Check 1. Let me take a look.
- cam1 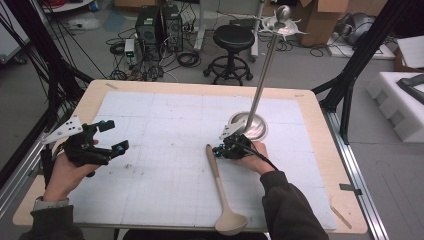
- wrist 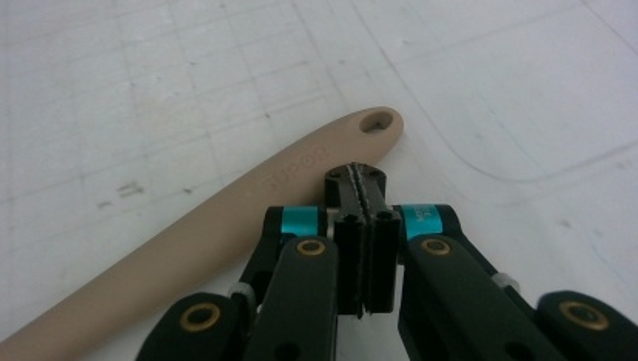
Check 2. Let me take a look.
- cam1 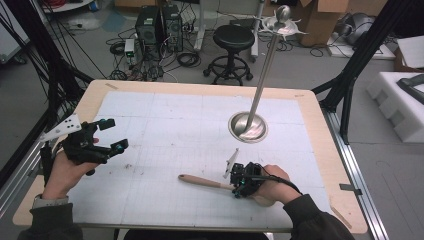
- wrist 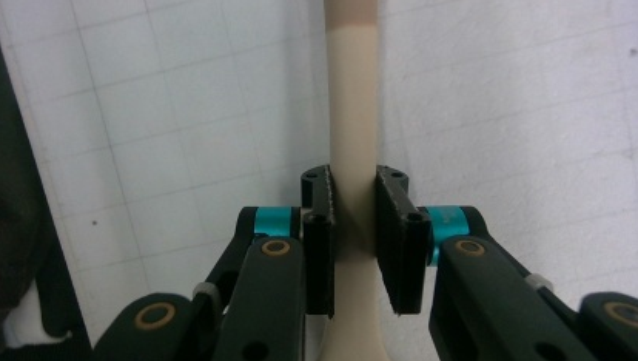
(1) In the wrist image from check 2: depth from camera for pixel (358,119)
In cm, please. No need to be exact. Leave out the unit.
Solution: 9
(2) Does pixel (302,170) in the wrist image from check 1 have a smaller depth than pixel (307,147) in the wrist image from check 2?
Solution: yes
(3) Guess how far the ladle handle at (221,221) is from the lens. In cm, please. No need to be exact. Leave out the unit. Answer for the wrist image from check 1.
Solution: 8
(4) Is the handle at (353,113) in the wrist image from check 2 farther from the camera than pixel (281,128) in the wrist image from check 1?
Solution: no
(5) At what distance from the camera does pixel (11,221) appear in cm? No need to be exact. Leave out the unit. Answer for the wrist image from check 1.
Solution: 11
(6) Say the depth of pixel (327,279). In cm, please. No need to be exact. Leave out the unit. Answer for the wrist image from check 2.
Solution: 7
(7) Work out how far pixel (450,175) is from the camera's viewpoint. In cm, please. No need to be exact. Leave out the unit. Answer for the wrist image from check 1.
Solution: 12
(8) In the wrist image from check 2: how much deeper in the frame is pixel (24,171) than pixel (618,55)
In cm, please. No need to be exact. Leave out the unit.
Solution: 5
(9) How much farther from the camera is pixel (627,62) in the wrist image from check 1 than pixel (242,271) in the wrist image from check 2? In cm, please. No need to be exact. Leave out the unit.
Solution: 8
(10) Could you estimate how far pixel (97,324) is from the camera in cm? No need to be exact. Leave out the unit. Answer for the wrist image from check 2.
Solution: 12
